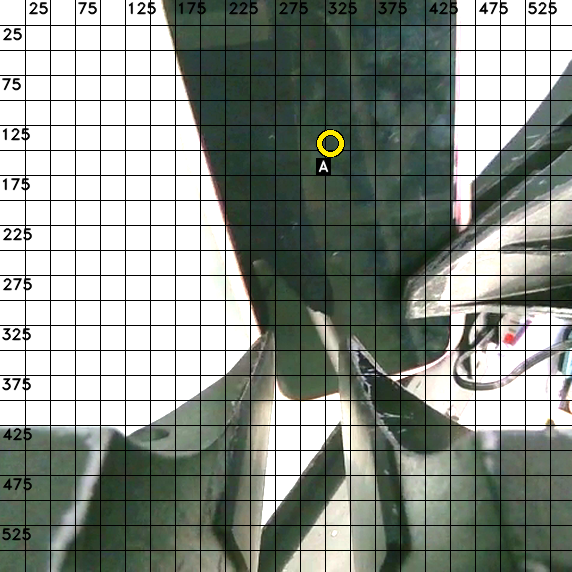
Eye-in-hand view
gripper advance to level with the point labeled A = 28 millimeters.
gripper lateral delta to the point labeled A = Right 7 millimeters.
